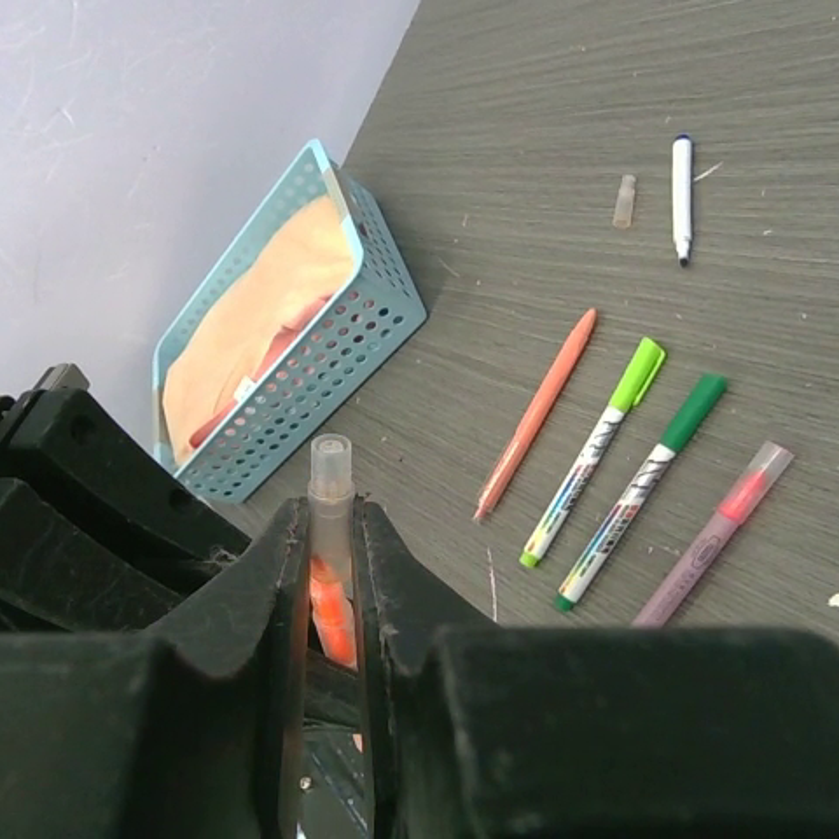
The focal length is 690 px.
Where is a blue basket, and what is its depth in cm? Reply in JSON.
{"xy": [374, 313], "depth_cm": 51.5}
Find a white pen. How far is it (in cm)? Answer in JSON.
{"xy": [682, 147], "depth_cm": 39.4}
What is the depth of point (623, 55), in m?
0.464
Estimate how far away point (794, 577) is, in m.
0.287
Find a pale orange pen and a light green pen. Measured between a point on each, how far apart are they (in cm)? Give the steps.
Pale orange pen: at (574, 348), depth ≈ 40.7 cm
Light green pen: at (644, 367), depth ≈ 36.5 cm
Difference across the image ≈ 2.8 cm
Depth difference = 40.7 − 36.5 = 4.2 cm
Total distance = √(difference across the image² + depth difference²) = √(2.8² + 4.2²) = 5.0 cm
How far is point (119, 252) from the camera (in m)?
0.720
